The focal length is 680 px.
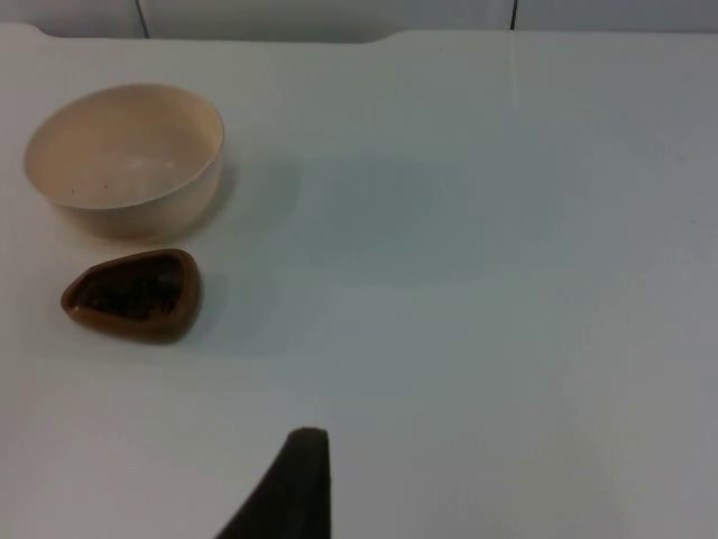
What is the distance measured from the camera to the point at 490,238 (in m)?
0.532

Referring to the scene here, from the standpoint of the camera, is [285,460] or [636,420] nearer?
[285,460]

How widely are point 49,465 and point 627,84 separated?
1.920 ft

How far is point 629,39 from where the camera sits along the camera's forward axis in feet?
2.312

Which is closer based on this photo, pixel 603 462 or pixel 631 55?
pixel 603 462

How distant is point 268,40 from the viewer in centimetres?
75.6

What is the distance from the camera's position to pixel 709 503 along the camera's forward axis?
0.392 meters

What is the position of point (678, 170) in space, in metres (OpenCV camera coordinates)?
(0.266, -0.099, 0.574)

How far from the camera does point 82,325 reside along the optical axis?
491 mm

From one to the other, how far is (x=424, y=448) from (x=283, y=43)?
1.589 feet

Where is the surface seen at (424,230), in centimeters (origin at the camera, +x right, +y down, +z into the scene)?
(5.3, -4.6, 54.1)

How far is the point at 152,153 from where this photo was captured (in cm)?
58.3

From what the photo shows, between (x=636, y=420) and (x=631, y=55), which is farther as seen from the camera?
(x=631, y=55)

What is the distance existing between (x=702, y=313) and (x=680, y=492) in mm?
139

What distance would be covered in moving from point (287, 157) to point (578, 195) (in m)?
0.249

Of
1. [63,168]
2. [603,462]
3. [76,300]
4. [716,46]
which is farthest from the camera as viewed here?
[716,46]

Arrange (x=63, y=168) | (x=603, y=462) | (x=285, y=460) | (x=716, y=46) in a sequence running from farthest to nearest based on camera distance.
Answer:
(x=716, y=46) > (x=63, y=168) > (x=603, y=462) > (x=285, y=460)

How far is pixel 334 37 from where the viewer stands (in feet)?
2.452

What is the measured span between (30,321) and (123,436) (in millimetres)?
127

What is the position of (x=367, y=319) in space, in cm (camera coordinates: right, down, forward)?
(0.7, 2.2, 48.6)

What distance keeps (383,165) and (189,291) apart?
0.687ft

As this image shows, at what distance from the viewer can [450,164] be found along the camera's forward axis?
59.1 cm

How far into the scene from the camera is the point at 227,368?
0.463 meters
